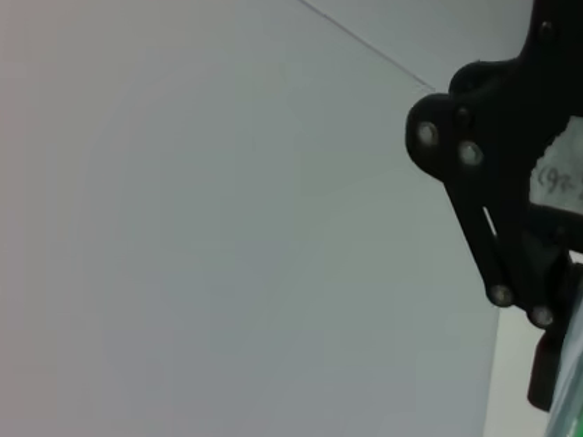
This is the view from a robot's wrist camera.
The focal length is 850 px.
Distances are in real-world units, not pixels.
As the crow flies, the spot at pixel [118, 398] to the spot at pixel [348, 46] is 24.7 centimeters.
Seen from the camera, the spot at pixel [57, 46] lies at a depth of 43.7 centimeters.
The estimated distance from the spot at pixel [216, 372] to the spot at pixel [245, 397] is 1.9 centimeters.
The distance from the camera to the spot at pixel [216, 372] is 41.7 centimeters.
Out of the spot at pixel [245, 397] and the spot at pixel [348, 46], closest to the camera is the spot at pixel [245, 397].
The depth of the spot at pixel [118, 398] is 39.6 centimeters.
The Euclidean distance from the spot at pixel [423, 408] to the spot at pixel [41, 330] measures 20.2 centimeters.
